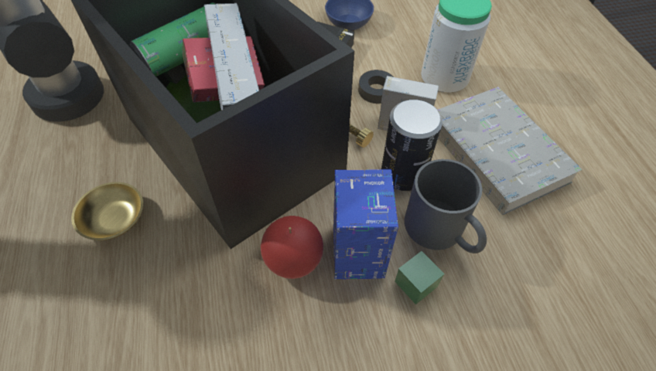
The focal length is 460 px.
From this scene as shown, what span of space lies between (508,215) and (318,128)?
0.971 ft

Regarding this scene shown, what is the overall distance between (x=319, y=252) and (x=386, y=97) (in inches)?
10.15

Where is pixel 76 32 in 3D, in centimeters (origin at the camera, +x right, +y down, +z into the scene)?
(-47.0, -28.6, 86.2)

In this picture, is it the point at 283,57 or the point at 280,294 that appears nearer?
the point at 280,294

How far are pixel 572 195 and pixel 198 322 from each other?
535 mm

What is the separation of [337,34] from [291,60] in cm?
25.4

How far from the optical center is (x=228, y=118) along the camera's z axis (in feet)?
1.438

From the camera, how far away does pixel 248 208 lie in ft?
1.856

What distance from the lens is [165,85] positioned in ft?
2.367

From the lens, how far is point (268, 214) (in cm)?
60.8

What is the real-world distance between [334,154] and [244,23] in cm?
22.9

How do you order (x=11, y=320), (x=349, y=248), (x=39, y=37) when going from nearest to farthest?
1. (x=349, y=248)
2. (x=11, y=320)
3. (x=39, y=37)

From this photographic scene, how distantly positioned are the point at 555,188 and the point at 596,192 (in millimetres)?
60

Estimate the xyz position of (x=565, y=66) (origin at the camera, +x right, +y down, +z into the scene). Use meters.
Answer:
(0.421, -0.211, 0.817)

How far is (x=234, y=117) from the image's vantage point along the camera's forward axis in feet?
1.452

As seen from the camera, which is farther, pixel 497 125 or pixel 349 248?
pixel 497 125

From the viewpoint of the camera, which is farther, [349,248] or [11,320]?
[11,320]

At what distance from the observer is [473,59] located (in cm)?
72.7

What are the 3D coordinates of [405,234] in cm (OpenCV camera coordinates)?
(10.4, 6.6, 61.8)

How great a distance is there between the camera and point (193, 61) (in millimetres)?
551

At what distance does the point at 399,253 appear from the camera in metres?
0.602

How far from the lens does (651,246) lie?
0.610m

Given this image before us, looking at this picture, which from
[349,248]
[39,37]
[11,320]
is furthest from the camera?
[39,37]
